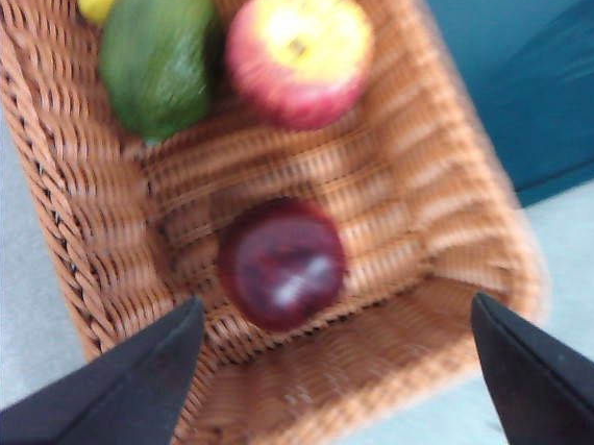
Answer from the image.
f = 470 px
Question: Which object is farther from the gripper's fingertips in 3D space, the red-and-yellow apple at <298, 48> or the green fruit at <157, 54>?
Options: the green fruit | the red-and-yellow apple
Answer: the green fruit

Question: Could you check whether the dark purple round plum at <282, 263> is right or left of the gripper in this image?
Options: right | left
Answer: left

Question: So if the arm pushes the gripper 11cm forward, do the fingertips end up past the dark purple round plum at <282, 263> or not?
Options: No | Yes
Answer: Yes

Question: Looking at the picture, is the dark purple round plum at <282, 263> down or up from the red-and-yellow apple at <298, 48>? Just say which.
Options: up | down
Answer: down

